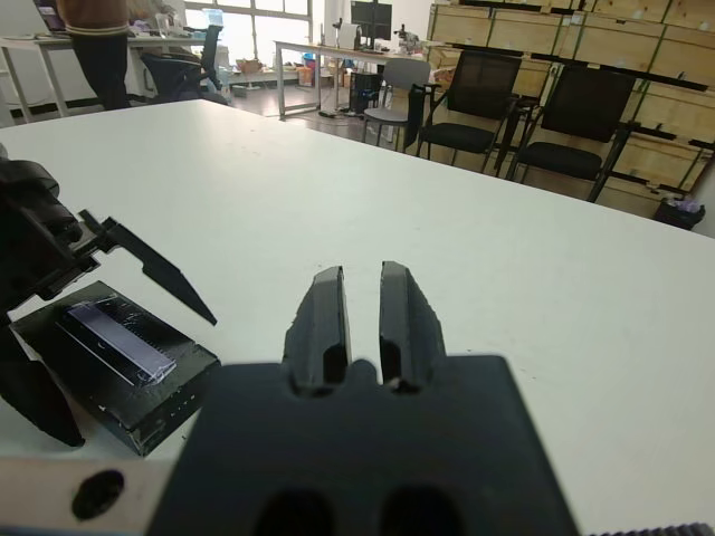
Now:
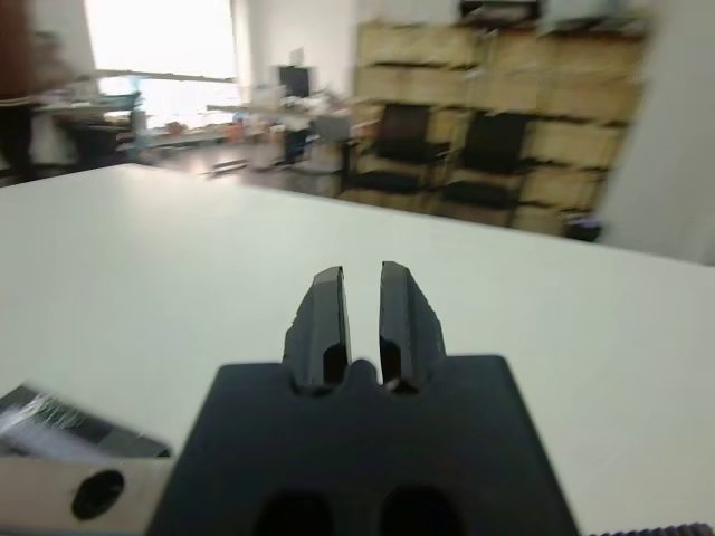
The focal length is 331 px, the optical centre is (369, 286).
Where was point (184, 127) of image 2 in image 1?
[262, 66]
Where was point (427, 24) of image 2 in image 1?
out of view
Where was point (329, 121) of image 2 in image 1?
[401, 65]
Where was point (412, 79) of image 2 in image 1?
[499, 23]
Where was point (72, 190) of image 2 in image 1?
[151, 123]
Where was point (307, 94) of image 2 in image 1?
[382, 35]
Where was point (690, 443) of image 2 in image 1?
out of view
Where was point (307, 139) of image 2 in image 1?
[377, 84]
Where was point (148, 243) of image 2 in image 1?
[216, 182]
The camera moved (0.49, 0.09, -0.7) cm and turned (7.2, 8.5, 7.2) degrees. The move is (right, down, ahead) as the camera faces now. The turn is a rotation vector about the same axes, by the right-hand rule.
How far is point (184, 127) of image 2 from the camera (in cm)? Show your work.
Same point in image 1: (262, 66)
Lens distortion: small
With the camera's turn undone = (262, 66) rotated by (-7.2, -8.5, -7.2) degrees = (190, 127)
Shift in x = 190 - 184 = 6 px, too small to triangulate
Estimated depth ~ 391.6 cm
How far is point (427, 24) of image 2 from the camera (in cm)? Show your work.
Same point in image 1: out of view, so can't triangulate
Estimated depth ~ 248.5 cm
